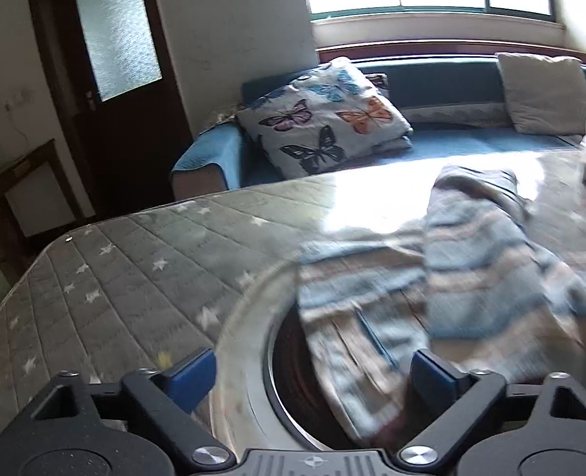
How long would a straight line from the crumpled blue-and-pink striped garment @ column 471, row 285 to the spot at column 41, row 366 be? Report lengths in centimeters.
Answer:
Just about 42.7 centimeters.
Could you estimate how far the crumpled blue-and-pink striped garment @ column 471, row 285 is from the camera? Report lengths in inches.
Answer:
It's roughly 9.6 inches from the lens.
